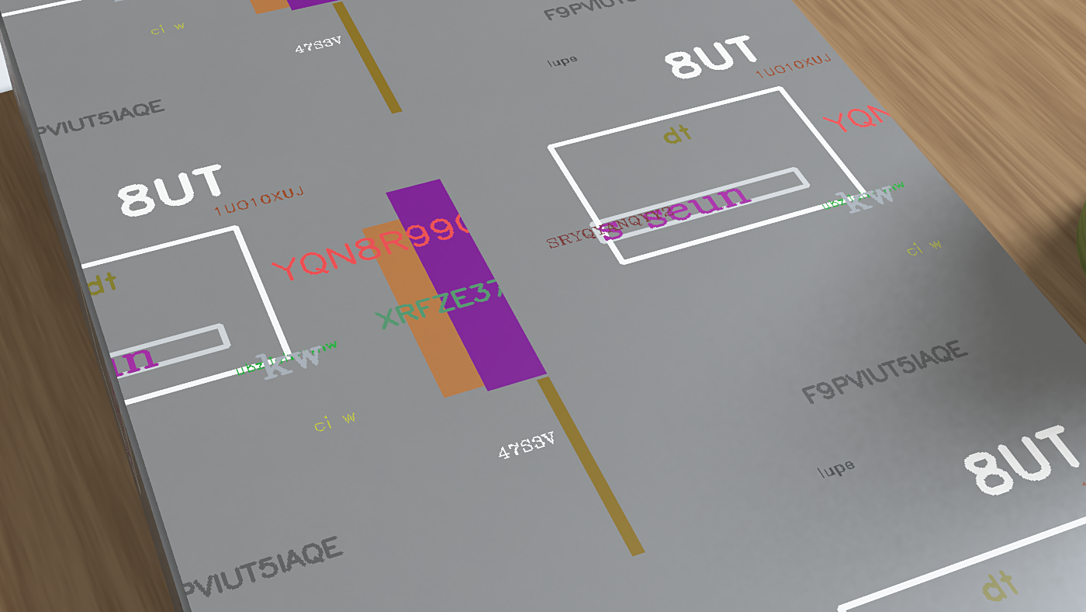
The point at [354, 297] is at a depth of 0.275m.
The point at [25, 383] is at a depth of 0.305m.
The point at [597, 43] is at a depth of 0.324m.
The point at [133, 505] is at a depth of 0.286m.
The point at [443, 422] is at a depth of 0.257m.
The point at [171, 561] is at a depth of 0.240m.
